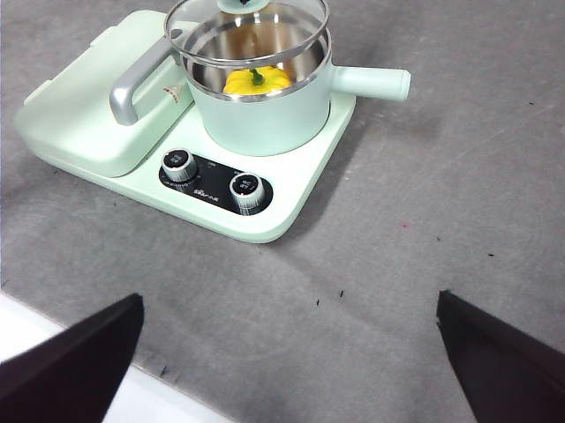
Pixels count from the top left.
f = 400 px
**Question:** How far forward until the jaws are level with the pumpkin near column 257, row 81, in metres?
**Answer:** 0.320 meters.

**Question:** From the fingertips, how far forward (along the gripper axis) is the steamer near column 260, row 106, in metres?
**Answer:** 0.291 meters.

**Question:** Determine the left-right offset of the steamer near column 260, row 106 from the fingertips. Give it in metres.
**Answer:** 0.028 meters to the left.

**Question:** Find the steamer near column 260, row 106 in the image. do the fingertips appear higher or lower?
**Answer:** Lower.

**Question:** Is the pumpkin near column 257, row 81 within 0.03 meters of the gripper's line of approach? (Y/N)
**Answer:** N.

